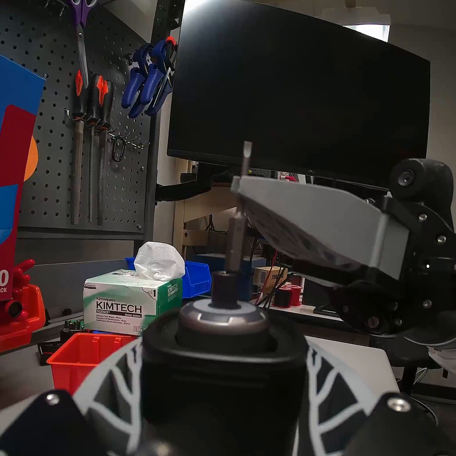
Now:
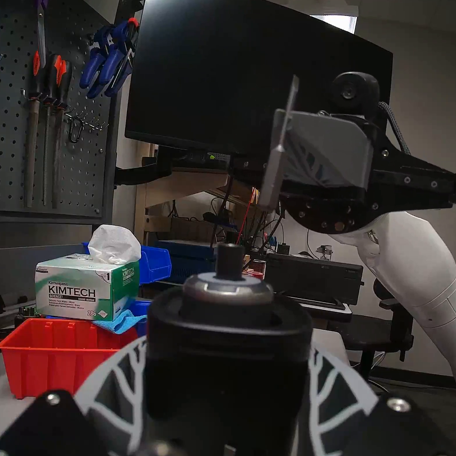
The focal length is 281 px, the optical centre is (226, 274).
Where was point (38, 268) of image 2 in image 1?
[87, 284]
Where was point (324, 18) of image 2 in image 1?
[357, 27]
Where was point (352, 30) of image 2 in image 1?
[386, 38]
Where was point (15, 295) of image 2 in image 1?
[61, 308]
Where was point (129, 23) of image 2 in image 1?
[167, 42]
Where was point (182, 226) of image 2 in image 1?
[219, 239]
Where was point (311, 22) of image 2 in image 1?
[346, 34]
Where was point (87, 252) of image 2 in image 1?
[132, 268]
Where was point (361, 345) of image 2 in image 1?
[404, 361]
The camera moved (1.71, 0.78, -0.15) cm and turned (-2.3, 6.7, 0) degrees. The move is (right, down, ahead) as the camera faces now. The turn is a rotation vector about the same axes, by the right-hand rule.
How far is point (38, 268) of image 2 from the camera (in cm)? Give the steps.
Match in image 1: (87, 284)
Lens distortion: too large to triangulate
Estimated depth ≈ 37.2 cm
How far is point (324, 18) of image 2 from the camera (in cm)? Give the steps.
Match in image 1: (357, 27)
Lens distortion: too large to triangulate
Estimated depth ≈ 85.4 cm
